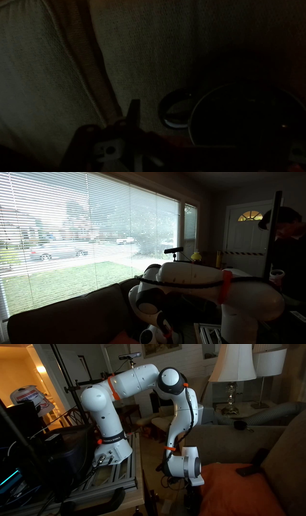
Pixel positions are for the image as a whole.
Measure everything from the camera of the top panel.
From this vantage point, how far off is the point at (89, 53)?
Around 266 millimeters
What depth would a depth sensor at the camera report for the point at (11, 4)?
Around 260 millimeters
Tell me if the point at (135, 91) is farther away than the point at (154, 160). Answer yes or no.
Yes
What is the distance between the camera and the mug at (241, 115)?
Around 148 millimeters
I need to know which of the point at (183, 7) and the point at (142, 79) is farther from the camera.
The point at (142, 79)
